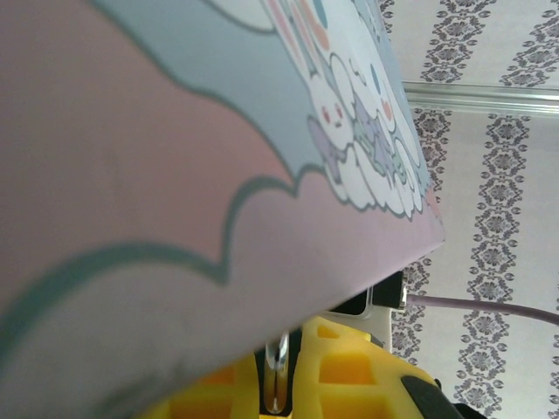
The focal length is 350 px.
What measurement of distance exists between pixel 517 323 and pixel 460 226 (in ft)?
0.603

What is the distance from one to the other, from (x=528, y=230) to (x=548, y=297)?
11.4 centimetres

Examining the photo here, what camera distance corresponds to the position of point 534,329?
566mm

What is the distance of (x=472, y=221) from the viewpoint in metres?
0.627

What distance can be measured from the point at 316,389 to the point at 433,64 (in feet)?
2.269

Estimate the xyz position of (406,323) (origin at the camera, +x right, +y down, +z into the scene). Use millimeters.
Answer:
(240, 201, 618)

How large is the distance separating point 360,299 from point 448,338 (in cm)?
49.8

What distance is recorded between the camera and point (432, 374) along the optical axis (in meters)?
0.590

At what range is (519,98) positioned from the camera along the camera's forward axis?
2.071 ft

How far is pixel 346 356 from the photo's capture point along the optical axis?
0.071m

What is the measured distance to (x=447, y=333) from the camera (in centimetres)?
59.8

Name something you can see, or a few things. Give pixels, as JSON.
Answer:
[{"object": "thin silvery-grey metal key", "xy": [277, 375]}]

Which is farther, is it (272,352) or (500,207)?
(500,207)

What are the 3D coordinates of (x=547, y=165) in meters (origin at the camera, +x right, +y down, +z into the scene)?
(0.494, -0.085, 0.614)

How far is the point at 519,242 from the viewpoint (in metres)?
0.600

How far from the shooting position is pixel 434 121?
26.82 inches

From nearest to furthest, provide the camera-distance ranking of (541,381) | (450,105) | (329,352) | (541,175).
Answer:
(329,352)
(541,381)
(541,175)
(450,105)

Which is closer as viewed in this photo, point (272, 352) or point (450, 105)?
point (272, 352)
